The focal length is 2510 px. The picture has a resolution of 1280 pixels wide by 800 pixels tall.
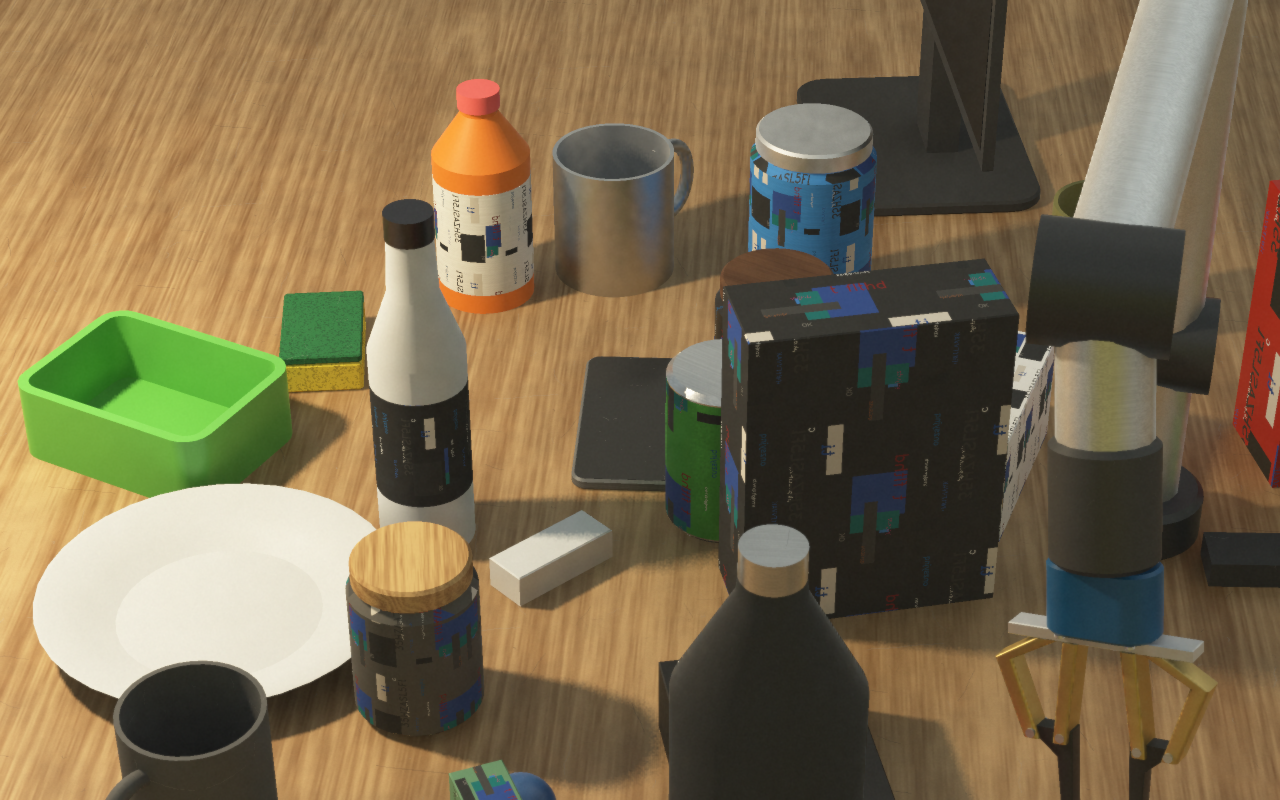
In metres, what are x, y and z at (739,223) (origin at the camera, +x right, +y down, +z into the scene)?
(0.076, -0.134, 1.912)

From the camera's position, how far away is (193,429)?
167.8 cm

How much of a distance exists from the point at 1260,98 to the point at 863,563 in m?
0.78

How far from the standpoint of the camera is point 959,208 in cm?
191.8

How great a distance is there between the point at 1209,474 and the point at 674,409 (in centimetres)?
36.6

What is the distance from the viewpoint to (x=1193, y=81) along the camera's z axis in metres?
1.19

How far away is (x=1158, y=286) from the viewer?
3.562ft

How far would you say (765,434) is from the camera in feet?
4.68

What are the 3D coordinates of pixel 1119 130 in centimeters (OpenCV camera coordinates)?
(22.2, -12.5, 116.4)

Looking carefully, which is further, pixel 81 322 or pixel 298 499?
pixel 81 322

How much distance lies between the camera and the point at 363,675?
55.50 inches

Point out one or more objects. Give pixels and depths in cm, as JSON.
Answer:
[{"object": "box", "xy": [871, 429], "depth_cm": 143.9}, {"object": "bottle", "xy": [483, 206], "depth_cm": 175.6}]

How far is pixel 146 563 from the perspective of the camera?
1.55 m

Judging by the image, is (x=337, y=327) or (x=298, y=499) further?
(x=337, y=327)

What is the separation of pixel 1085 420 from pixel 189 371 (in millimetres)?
772

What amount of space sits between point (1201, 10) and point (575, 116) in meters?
0.90

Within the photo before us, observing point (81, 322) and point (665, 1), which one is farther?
point (665, 1)

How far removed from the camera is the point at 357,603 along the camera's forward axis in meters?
1.39
